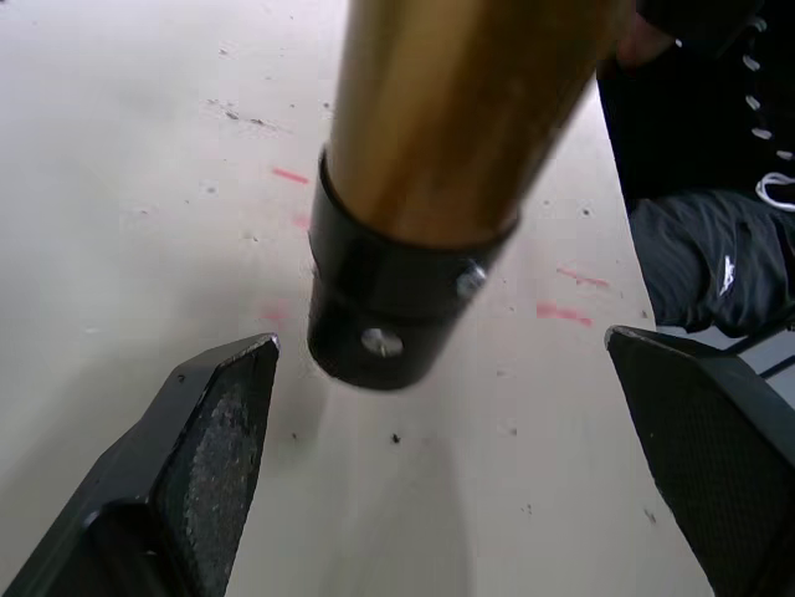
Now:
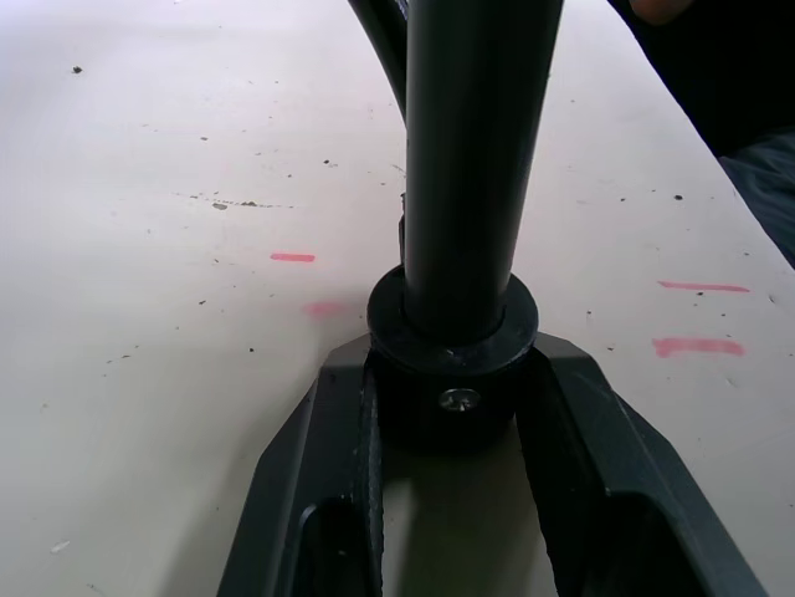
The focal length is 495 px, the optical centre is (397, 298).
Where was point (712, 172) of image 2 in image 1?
[615, 200]
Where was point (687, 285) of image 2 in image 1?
[574, 274]
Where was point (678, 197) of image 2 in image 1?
[586, 212]
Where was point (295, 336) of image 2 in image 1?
[282, 233]
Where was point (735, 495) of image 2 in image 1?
[558, 406]
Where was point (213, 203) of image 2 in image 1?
[226, 112]
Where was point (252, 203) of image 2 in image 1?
[260, 121]
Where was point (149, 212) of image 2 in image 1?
[170, 102]
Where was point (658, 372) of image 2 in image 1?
[534, 324]
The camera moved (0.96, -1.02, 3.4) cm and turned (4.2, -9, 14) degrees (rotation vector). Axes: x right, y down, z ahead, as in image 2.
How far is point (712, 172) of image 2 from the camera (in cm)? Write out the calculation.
Same point in image 1: (615, 200)
Lens distortion: small
Without the rotation = (615, 200) rotated by (-4.2, 9, -14) degrees = (681, 168)
Parallax in x = 681 - 712 = -31 px
Pixels from centre = 681 - 397 = 284 px
Depth = (focal length · move right - pixels from centre · move ahead) / parallax = (495 · 0.96 - 284 · 3.4) / (-31) = (475.2 - 965.6) / (-31) = -490.4 / (-31) = 15.8 cm
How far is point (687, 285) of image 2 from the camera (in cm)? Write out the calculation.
Same point in image 1: (574, 274)
Lens distortion: small
Without the rotation = (574, 274) rotated by (-4.2, 9, -14) degrees = (658, 255)
Parallax in y = 255 - 285 = -30 px
Pixels from centre = 255 - 298 = -43 px
Depth = (focal length · move down - pixels from centre · move ahead) / parallax = (495 · (-1.02) - (-43) · 3.4) / (-30) = (-504.9 - (-146.2)) / (-30) = -358.7 / (-30) = 12.0 cm
